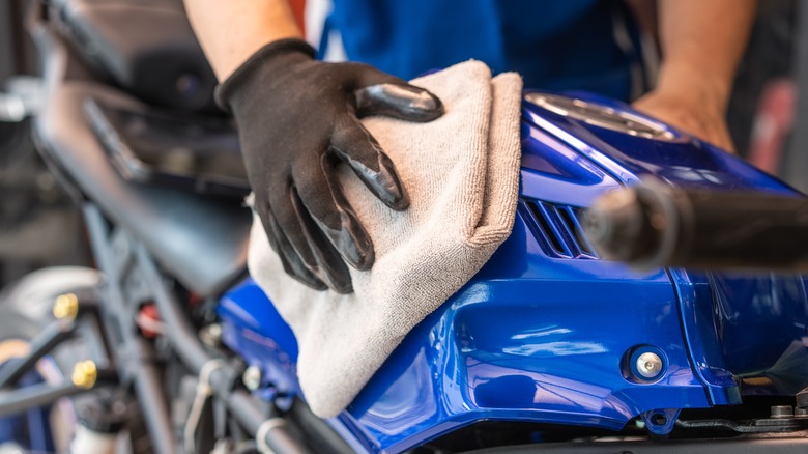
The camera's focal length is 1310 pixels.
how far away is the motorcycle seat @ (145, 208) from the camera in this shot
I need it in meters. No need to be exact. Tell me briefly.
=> I'd say 1.41 meters.
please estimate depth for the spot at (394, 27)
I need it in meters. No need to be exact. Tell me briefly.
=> Its depth is about 1.31 meters.
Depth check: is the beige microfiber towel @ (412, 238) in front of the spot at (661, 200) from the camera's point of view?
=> No.
